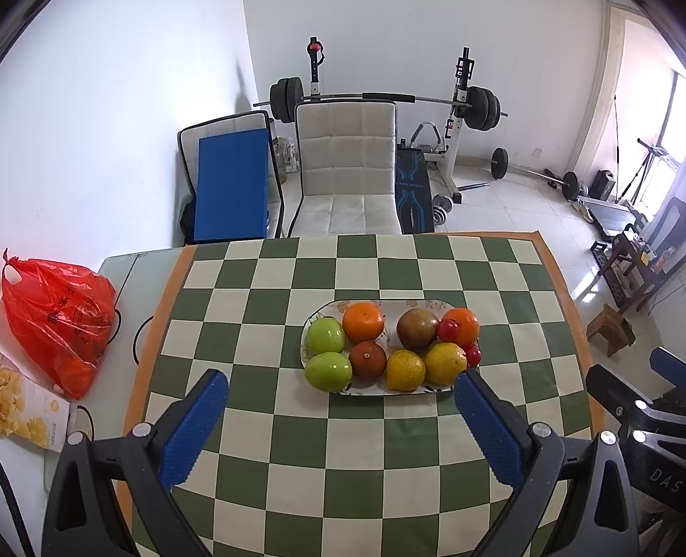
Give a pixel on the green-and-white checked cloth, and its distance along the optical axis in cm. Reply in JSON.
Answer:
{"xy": [363, 439], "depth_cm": 33.7}

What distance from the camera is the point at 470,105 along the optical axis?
1439 mm

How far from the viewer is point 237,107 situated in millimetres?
1460

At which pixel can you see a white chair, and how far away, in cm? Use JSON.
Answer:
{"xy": [346, 169], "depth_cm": 109.2}

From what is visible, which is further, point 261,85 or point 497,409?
point 261,85

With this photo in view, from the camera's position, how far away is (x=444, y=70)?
4.931 feet

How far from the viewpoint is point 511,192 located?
6.418 ft

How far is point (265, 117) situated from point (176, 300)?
796mm

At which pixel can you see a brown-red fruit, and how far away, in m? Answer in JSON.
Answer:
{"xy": [415, 329], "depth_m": 0.374}

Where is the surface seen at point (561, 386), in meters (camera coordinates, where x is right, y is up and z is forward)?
(0.392, -0.187, 0.350)

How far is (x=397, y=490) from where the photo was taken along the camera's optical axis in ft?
0.943

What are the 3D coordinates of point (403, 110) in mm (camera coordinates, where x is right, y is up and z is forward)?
(466, 1287, 1805)

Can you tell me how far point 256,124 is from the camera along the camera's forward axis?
920 millimetres

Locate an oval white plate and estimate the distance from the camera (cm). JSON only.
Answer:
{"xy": [422, 391], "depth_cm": 35.2}

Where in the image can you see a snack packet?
(12,403)

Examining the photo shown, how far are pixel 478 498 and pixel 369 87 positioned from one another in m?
2.215

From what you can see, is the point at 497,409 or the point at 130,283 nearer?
the point at 497,409

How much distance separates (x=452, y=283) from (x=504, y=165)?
2055 millimetres

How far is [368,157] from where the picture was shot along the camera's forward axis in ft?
3.447

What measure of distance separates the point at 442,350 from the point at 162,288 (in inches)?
21.99

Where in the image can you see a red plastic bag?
[57,317]

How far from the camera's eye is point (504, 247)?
55.2 cm
